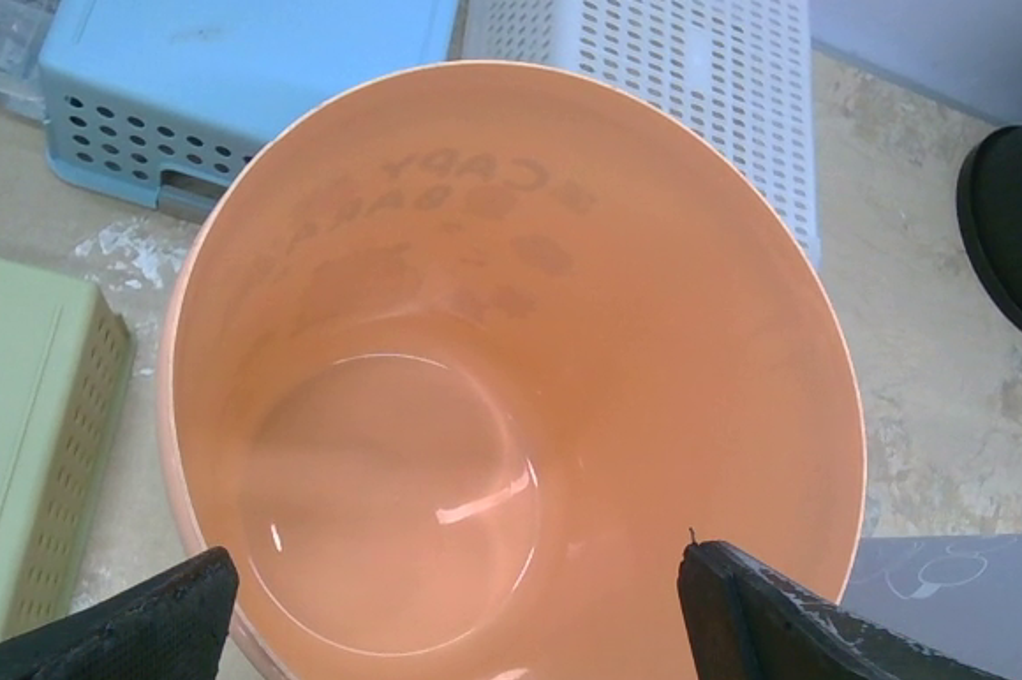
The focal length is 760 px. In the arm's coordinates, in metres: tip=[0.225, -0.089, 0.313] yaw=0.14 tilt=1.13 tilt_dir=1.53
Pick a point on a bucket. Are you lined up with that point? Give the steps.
Bucket: at (506, 369)
Where the gripper would land if lowered vertically: (299, 611)
Error right in the picture: about 0.112 m
Error up in the picture: about 0.147 m
Picture right, in the arm's axes = (cos(yaw), sin(yaw)) = (cos(0.14), sin(0.14)) = (0.990, 0.140)
Picture up, in the arm's axes = (-sin(yaw), cos(yaw)) = (-0.140, 0.990)
Move = error right * picture right + error up * picture up = 0.112 * (0.990, 0.140) + 0.147 * (-0.140, 0.990) = (0.090, 0.161) m
Target = tip + move = (0.225, -0.089) + (0.090, 0.161) = (0.315, 0.072) m
Length of the move = sqrt(0.090^2 + 0.161^2) = 0.184 m
Lined up (within 0.02 m)? 0.184 >= 0.02, so no
